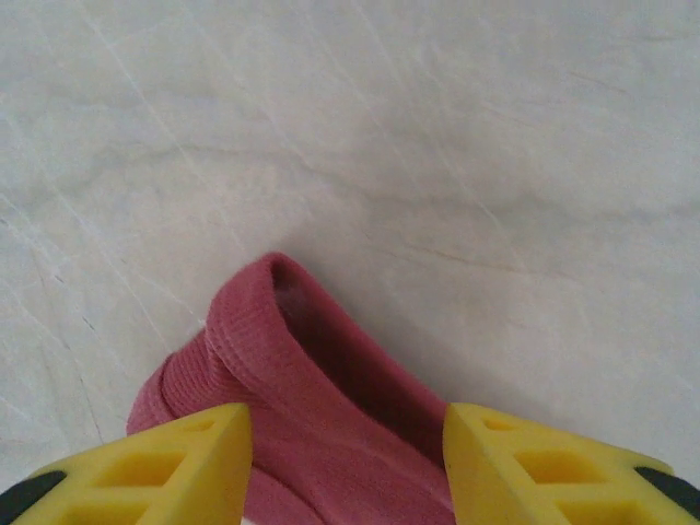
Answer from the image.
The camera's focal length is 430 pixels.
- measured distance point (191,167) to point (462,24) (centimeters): 7.4
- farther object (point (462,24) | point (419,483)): point (419,483)
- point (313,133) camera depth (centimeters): 10.6
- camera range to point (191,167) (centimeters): 11.3
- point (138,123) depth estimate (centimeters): 11.2
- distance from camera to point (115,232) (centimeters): 12.1
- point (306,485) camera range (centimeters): 12.7
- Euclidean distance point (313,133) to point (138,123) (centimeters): 4.7
